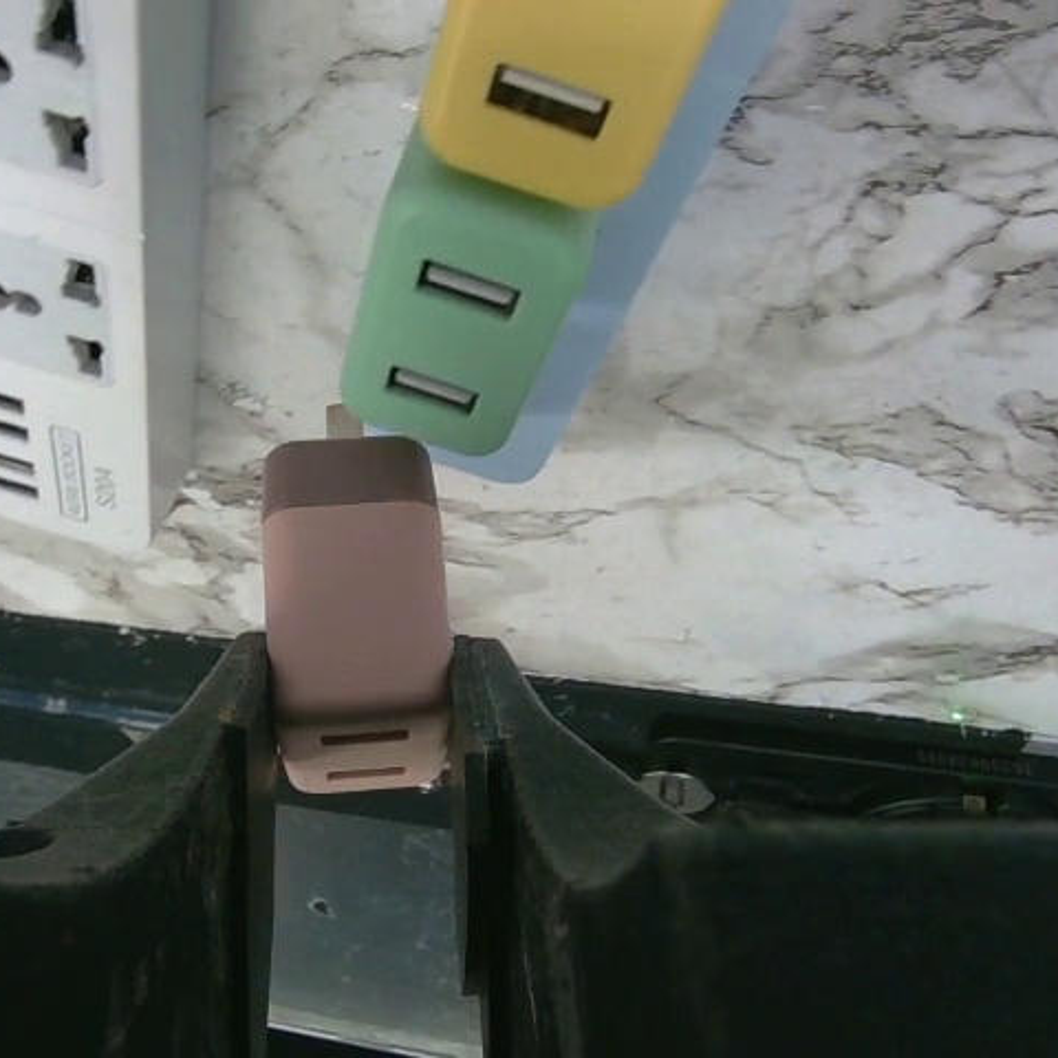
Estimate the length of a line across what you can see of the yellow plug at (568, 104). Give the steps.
Physical size ≈ 2.7 cm
Edges: (422, 104), (679, 104)
Size in pixels = 679 − 422 = 257 px
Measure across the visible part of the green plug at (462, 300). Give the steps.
Physical size ≈ 2.5 cm
Edges: (368, 266), (556, 335)
Size in pixels = √((556 − 368)² + (335 − 266)²) = 200 px
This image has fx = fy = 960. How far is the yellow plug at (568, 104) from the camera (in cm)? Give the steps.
Depth = focal length × physical size ÷ size in pixels = 960 × 2.7 ÷ 257 = 10.1 cm
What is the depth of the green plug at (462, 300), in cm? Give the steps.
Depth = focal length × physical size ÷ size in pixels = 960 × 2.5 ÷ 200 = 12.0 cm
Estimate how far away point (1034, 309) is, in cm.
18.3
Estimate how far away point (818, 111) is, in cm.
16.3
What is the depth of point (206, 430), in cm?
25.6
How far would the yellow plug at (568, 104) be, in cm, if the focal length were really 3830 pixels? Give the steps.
Depth = focal length × physical size ÷ size in pixels = 3830 × 2.7 ÷ 257 = 40.2 cm
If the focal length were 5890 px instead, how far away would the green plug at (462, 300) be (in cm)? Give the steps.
Depth = focal length × physical size ÷ size in pixels = 5890 × 2.5 ÷ 200 = 73.6 cm
